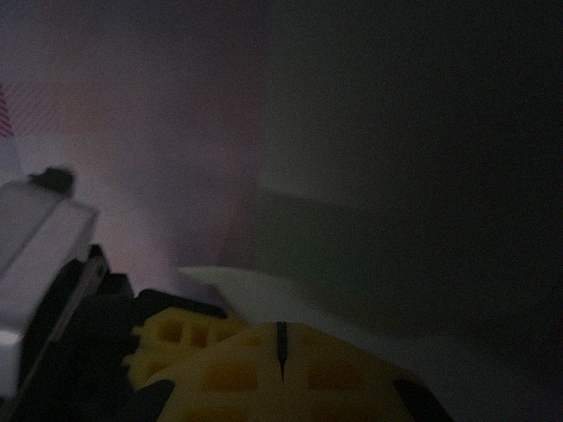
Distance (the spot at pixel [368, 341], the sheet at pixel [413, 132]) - 7.0 cm.
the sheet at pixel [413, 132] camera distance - 8.8 cm.
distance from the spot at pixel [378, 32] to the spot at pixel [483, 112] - 3.3 cm.
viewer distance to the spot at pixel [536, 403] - 8.2 cm.
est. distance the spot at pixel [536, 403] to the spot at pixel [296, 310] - 7.9 cm.
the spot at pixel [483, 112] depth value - 7.6 cm.
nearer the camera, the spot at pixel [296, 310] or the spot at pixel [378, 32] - The spot at pixel [378, 32].
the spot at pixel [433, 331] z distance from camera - 9.7 cm.
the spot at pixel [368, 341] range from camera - 11.6 cm.
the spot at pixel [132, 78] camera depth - 19.4 cm.
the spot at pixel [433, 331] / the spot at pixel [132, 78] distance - 19.3 cm.
